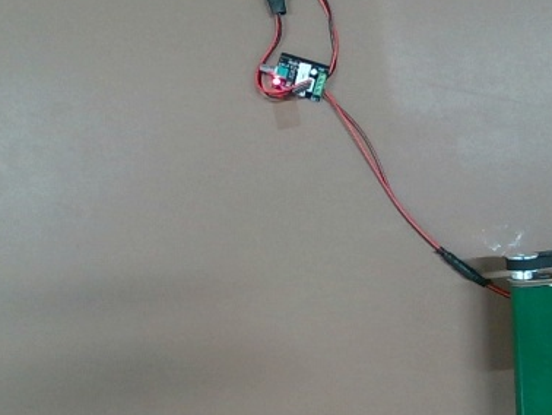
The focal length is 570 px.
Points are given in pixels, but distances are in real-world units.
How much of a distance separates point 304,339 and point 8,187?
0.34 metres

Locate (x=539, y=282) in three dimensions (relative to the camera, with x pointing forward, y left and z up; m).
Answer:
(0.489, -0.233, -0.067)

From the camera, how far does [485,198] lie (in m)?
0.56

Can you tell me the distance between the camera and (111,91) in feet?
1.90

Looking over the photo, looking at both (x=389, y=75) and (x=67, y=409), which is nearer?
(x=389, y=75)

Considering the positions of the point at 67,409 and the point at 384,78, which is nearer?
the point at 384,78

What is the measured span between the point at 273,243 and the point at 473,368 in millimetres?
242

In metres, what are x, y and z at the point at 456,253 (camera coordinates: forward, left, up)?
(0.560, -0.181, -0.046)

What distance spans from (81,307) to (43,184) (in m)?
0.13

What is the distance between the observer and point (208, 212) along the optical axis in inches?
22.72

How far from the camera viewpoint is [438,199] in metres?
0.56

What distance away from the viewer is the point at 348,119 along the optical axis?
1.845 feet

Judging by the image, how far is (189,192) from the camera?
0.58 metres

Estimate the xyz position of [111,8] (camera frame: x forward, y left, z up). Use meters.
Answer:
(0.575, 0.161, 0.195)

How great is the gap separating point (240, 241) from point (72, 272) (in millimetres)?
179

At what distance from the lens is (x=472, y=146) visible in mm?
554

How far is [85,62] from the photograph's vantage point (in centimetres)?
58.0

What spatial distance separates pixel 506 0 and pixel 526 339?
32.0 centimetres

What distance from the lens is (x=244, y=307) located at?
0.58 meters

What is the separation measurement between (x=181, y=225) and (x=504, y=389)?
371 millimetres
